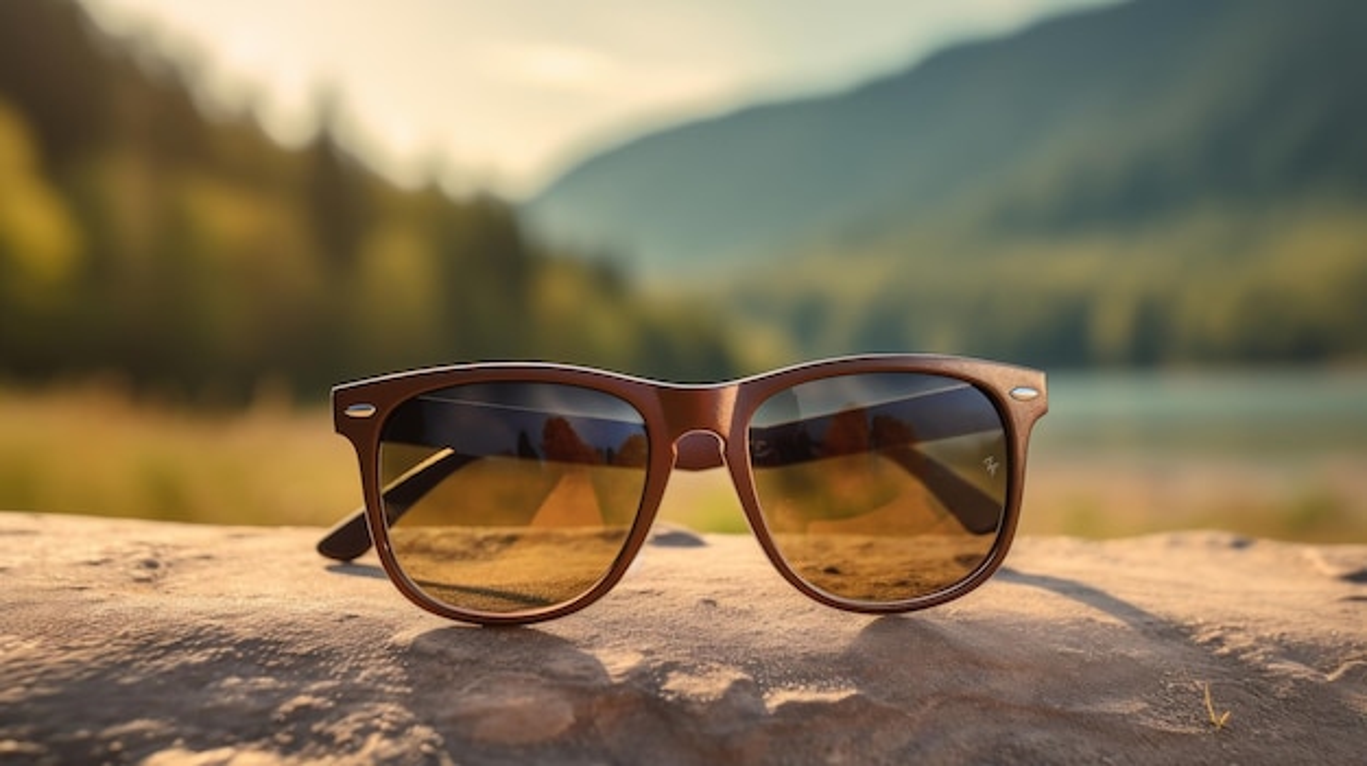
(1) What is the distance between the camera and the tinted lens at [512, 492] in centimeters? Digits only.
Solution: 26.7
(2) How far are the sunglasses at [614, 448] and the brown sunglasses frame at [673, 452] from each other in centimeters? Digits only.
Solution: 1.2
(3) From the camera, how far is point [907, 503] in centimeters? Digits only.
Solution: 28.0
